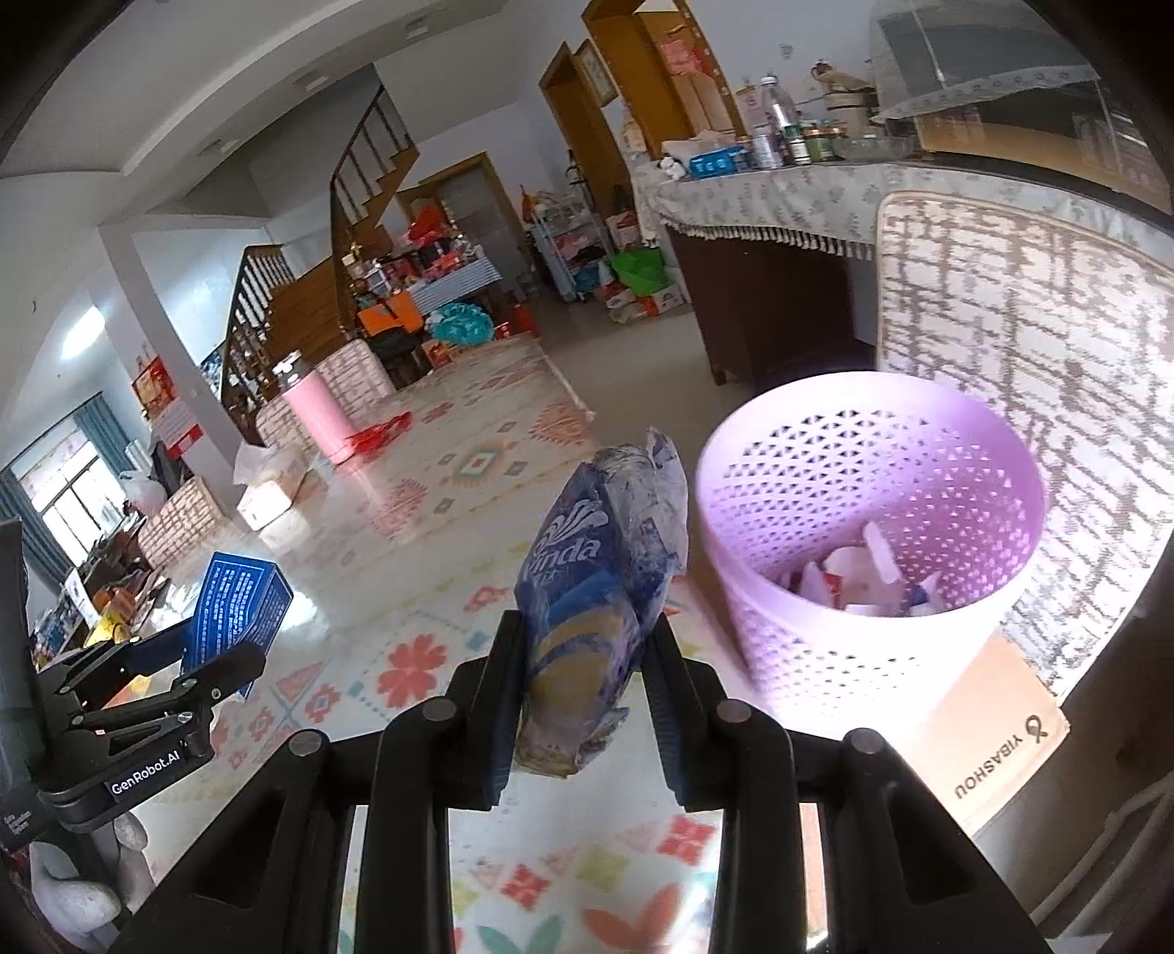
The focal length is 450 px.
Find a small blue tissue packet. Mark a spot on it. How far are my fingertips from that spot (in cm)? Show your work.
Where the fingertips would meet: at (583, 630), depth ≈ 12.9 cm
Small blue tissue packet: at (609, 548), depth ≈ 10.6 cm
Forward = object depth - fingertip depth = 10.6 - 12.9 = -2.3 cm
Right of the fingertips ≈ 0.6 cm
Down from the fingertips ≈ -2.7 cm
Total distance = sqrt(forward^2 + right^2 + down^2) = sqrt((-2.3)^2 + 0.6^2 + (-2.7)^2) = 3.6 cm
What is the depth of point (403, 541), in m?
0.368
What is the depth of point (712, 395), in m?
1.790
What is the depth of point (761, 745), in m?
0.064
